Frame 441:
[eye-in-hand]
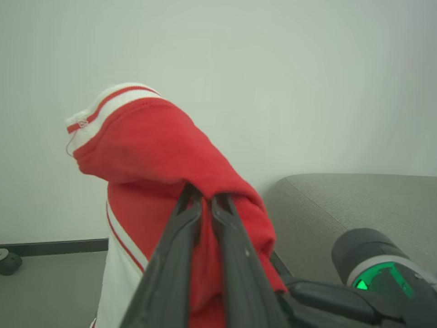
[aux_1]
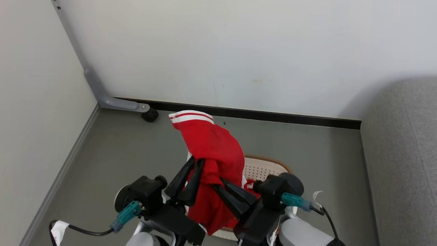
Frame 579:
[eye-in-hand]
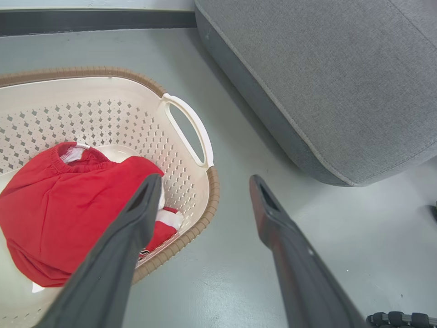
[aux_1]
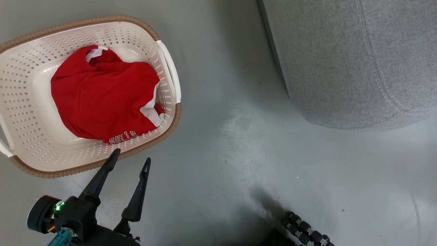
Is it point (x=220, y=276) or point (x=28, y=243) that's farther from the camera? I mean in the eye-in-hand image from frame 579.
point (x=220, y=276)

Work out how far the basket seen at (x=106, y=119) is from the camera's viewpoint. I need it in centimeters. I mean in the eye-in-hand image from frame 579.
30.9

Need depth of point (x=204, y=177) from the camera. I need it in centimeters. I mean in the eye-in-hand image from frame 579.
26.5

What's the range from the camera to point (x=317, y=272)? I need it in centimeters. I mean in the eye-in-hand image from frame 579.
6.9

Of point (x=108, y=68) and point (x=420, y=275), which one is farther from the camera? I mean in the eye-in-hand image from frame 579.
point (x=420, y=275)

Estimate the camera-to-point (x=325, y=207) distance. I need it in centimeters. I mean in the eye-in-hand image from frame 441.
60.4

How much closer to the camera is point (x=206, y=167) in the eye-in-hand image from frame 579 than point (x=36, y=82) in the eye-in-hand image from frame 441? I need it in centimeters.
20.5

